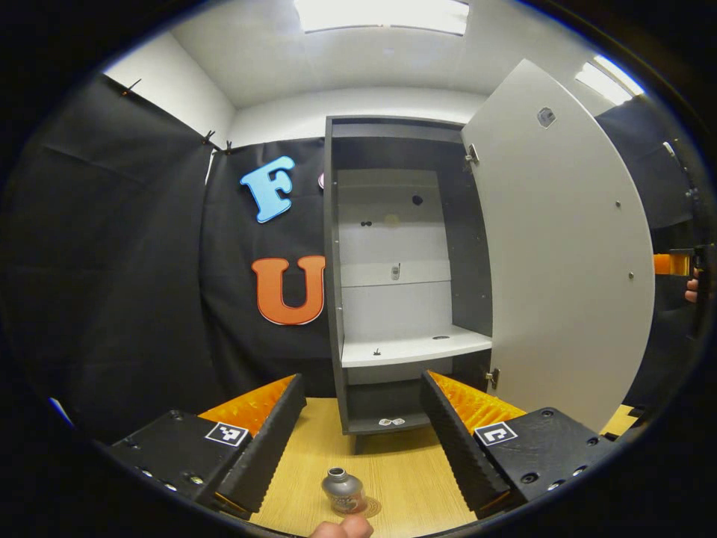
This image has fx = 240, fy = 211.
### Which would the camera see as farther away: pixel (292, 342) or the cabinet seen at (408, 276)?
That's pixel (292, 342).

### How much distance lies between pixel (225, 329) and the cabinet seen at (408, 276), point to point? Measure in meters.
Around 0.75 m, point to point.

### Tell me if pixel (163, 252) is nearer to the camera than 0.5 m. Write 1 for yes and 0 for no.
0

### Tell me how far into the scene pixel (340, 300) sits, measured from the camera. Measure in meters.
Roughly 0.56 m.

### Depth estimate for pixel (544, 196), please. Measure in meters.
About 0.28 m.

